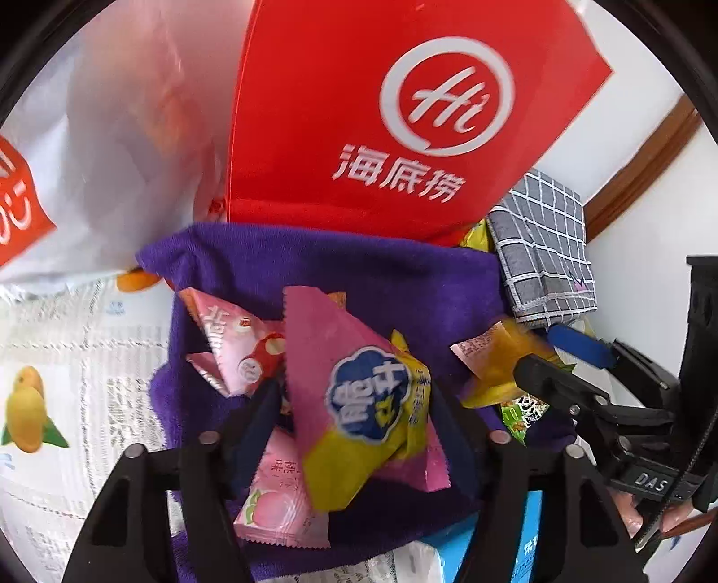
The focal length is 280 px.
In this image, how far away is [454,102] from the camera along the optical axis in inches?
4.49

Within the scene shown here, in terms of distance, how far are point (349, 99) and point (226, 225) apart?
0.110 m

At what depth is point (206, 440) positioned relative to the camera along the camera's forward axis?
0.226 feet

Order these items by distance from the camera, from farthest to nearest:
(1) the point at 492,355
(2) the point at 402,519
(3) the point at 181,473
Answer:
(1) the point at 492,355 → (2) the point at 402,519 → (3) the point at 181,473

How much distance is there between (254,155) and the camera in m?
0.131

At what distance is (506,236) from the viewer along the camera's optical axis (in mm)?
246

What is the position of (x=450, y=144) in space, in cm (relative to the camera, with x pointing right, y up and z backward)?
(6.2, 10.7, -14.4)

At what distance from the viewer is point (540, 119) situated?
0.401 ft

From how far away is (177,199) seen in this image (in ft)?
0.473

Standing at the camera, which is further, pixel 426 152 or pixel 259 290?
pixel 259 290

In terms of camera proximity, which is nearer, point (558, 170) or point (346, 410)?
point (346, 410)

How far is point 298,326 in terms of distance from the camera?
4.49 inches

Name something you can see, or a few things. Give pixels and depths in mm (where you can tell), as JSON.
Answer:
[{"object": "red paper bag", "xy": [382, 112], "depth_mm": 121}, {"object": "white plastic bag", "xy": [112, 148]}, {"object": "purple towel", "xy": [359, 269], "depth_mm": 215}]

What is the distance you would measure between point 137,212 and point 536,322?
33.7 cm

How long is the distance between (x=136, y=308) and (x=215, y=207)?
0.105 meters

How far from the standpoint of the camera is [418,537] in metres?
0.113

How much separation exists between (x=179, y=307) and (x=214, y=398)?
0.179 ft

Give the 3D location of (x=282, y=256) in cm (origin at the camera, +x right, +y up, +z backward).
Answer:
(-5.0, 3.8, -18.6)
